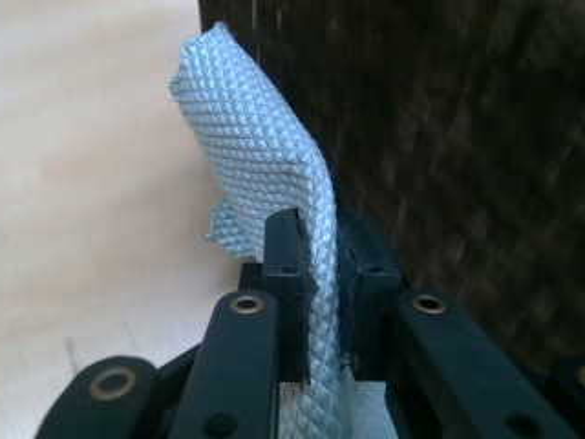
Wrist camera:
The pale quilted cloth at pixel (262, 156) closer than the spot at (267, 308)?
Answer: No.
Guess how far the spot at (178, 88) is from the lens.
Answer: Approx. 4.5 inches.
Length of the straight line joining the pale quilted cloth at pixel (262, 156) and the spot at (481, 341)?
Answer: Approx. 2.5 inches.
what depth is the spot at (8, 355) at
Answer: Approx. 5.2 inches.
